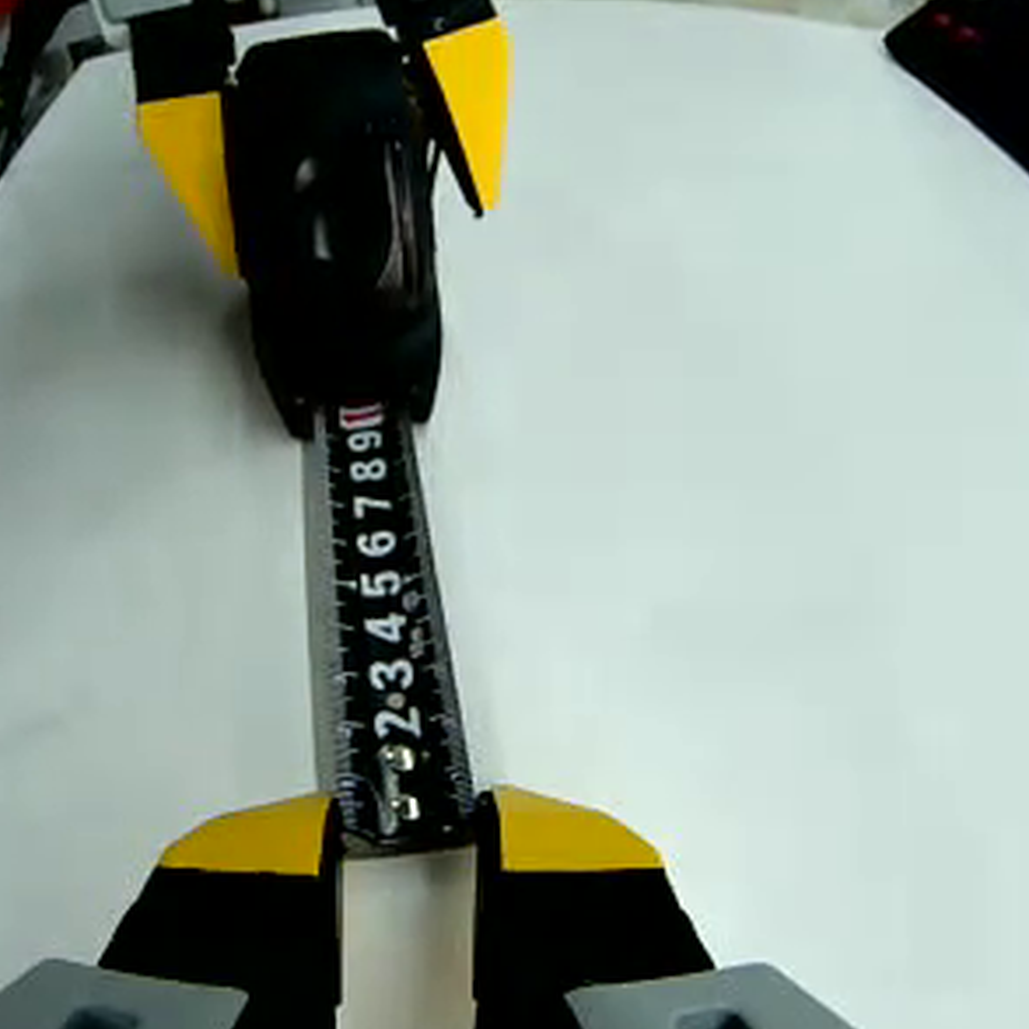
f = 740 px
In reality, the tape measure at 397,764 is 0.024 m wide.
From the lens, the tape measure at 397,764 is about 0.121 m away.
